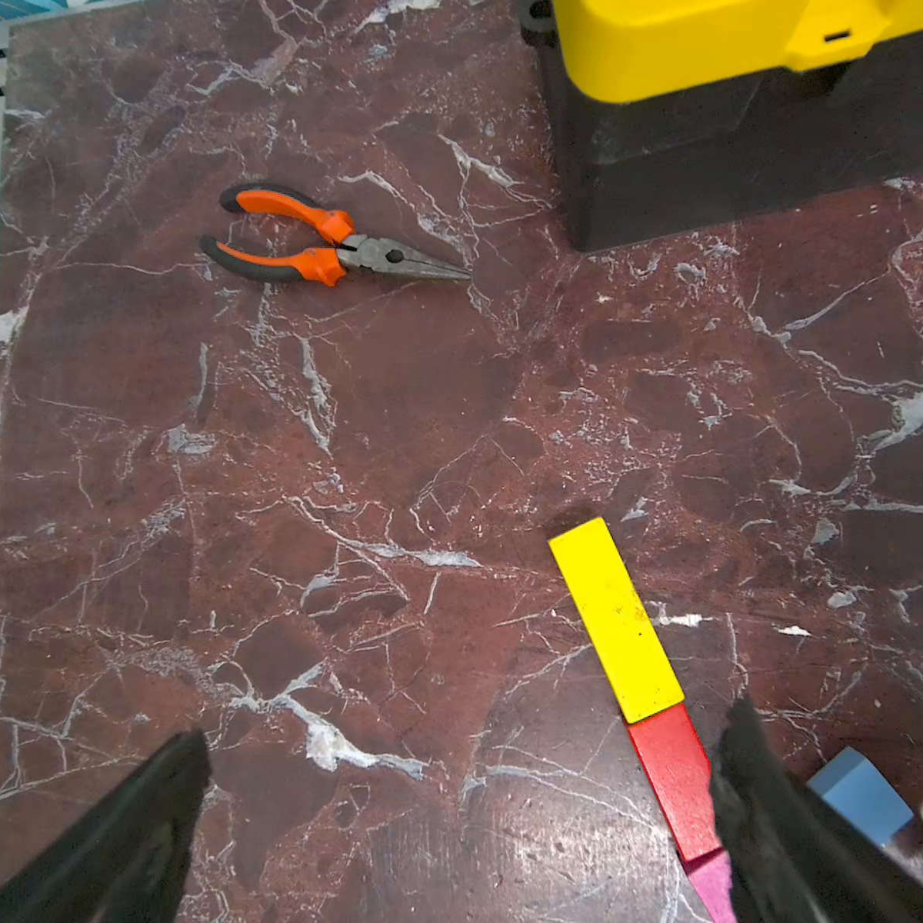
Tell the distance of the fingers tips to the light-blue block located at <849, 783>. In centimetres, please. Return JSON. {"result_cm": 24.4}
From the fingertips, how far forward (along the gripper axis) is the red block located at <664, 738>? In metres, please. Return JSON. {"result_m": 0.101}
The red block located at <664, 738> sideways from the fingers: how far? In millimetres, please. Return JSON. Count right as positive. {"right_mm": 99}
